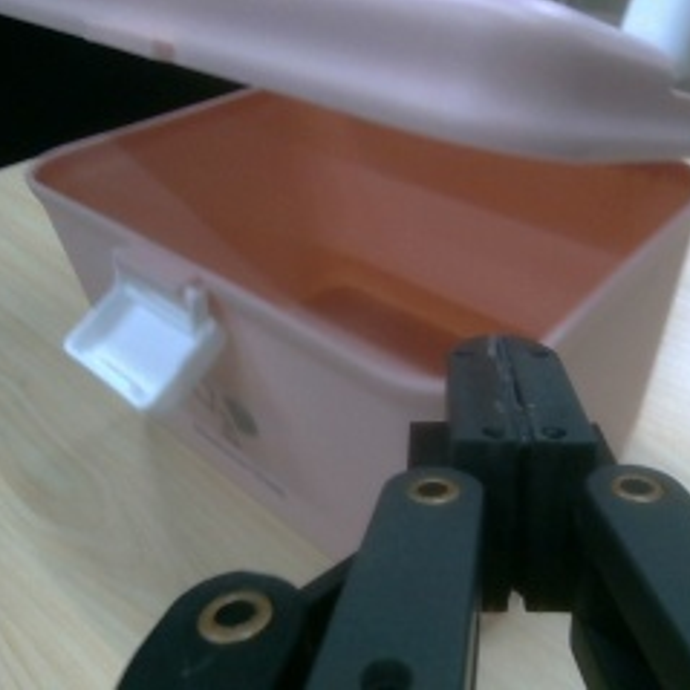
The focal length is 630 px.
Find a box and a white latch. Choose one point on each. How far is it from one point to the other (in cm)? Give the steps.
Box: pixel (368, 243), depth ≈ 35.7 cm
White latch: pixel (148, 336), depth ≈ 18.3 cm
Difference across the image ≈ 7.1 cm
Depth difference = 35.7 − 18.3 = 17.4 cm
Total distance = √(difference across the image² + depth difference²) = √(7.1² + 17.4²) = 18.8 cm
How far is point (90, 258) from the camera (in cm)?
21.8
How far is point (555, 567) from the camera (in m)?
0.081
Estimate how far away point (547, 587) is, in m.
0.081
